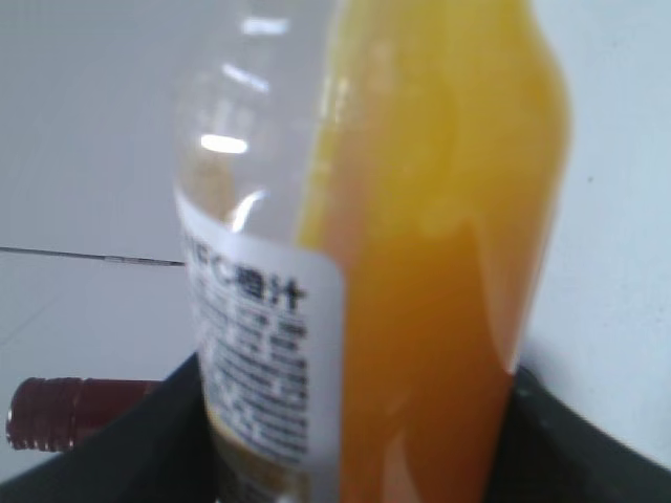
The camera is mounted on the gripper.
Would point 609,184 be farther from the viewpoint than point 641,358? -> Yep
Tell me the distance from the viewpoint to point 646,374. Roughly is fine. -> ~7 inches
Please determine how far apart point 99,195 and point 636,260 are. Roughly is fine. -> ~14 inches
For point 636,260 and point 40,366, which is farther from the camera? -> Point 40,366
